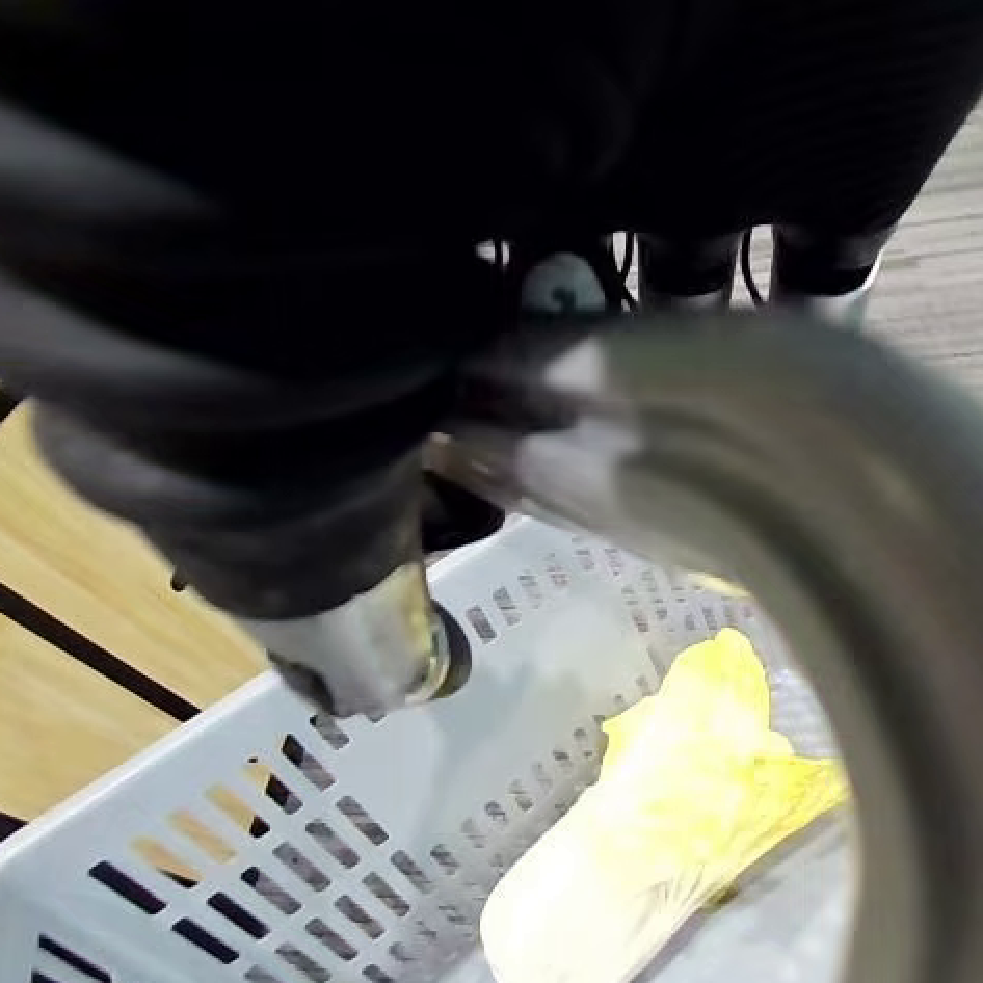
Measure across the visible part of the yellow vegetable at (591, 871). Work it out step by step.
Physical span ≈ 14.5 cm
Edges: (489, 959), (769, 721)
Apparent span = √((769 - 489)² + (959 - 721)²) = 367 px
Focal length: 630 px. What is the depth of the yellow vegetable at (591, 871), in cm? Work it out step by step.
Depth = focal length · physical span / apparent span = 630 · 14.5 / 367 = 24.9 cm
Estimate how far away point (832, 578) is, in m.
0.07
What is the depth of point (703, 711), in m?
0.27
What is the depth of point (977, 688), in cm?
6.9
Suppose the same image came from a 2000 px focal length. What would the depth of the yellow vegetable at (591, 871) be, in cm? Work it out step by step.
Depth = focal length · physical span / apparent span = 2000 · 14.5 / 367 = 79.0 cm
